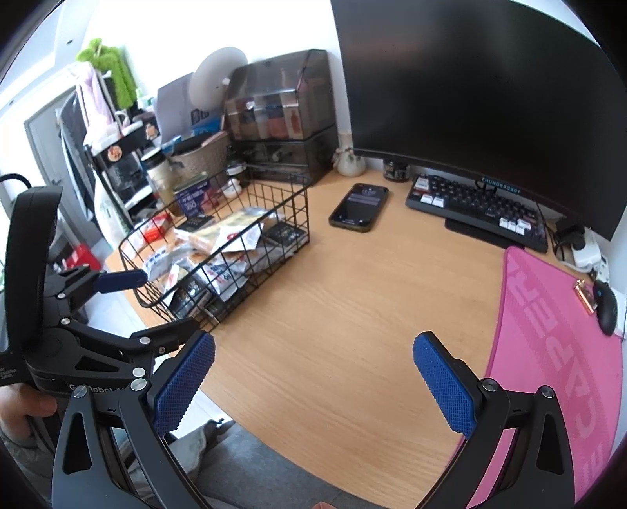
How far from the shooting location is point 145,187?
869 mm

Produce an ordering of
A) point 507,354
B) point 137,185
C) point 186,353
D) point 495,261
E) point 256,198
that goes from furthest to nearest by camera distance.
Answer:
point 137,185, point 256,198, point 495,261, point 507,354, point 186,353

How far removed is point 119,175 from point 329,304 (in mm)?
1350

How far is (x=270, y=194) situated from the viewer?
0.55 m

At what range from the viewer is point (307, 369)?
0.26 metres

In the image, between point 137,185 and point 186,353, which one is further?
point 137,185

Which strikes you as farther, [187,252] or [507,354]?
[187,252]

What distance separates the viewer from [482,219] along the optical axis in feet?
1.18

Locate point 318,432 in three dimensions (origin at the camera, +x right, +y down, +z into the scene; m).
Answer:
(0.005, 0.175, 0.204)

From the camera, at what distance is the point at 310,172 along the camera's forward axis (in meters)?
0.53

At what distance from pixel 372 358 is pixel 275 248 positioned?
207 millimetres

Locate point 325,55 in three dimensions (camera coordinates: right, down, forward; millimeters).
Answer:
(29, -480, 407)

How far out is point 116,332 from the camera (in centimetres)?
131.3

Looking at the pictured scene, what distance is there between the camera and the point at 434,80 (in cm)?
24.1

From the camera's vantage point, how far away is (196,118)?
0.53 metres

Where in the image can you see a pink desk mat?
(560, 352)

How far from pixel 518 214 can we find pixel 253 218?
0.50 m

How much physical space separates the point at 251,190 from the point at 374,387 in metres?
0.53

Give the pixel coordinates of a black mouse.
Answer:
[606,309]
